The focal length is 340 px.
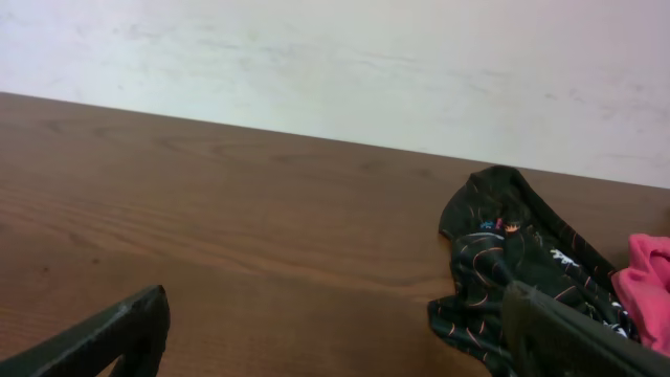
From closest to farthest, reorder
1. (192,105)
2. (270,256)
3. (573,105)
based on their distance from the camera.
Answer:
(270,256), (573,105), (192,105)

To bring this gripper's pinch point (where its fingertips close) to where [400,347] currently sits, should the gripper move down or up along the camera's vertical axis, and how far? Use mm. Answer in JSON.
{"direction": "down", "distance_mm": 94}

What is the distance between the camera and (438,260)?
36.7 cm

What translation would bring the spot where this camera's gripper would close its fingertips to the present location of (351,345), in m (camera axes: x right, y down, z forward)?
(0.016, 0.091, 0.175)

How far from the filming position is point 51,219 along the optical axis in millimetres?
357

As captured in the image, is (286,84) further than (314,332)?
Yes

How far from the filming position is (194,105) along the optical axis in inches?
24.26

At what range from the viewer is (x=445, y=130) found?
580 millimetres

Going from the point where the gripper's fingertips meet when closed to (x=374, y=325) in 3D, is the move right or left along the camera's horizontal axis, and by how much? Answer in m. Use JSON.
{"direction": "right", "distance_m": 0.036}

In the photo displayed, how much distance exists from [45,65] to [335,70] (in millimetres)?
533

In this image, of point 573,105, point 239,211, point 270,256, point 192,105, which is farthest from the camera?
point 192,105

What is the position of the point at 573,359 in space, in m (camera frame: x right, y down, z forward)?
(0.049, 0.035, 0.069)

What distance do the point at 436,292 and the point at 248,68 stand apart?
456 millimetres

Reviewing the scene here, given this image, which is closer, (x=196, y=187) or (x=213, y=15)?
(x=196, y=187)

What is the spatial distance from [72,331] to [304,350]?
22.0 cm

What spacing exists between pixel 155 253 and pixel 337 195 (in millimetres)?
227

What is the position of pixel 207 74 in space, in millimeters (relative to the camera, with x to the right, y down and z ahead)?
(-214, -194, 585)

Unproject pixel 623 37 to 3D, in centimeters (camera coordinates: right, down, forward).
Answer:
(41.6, -21.4, 48.1)

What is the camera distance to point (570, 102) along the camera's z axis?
532mm

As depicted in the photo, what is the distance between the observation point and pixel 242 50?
1.827ft

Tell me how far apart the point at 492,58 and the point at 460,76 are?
5.2 cm

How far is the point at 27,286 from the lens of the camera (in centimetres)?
28.3

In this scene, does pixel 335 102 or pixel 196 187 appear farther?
pixel 335 102

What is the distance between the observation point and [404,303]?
1.024 feet

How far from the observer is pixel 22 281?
11.29 inches

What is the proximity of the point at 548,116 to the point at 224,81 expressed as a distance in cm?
54.3

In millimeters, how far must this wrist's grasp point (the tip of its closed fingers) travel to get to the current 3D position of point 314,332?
200
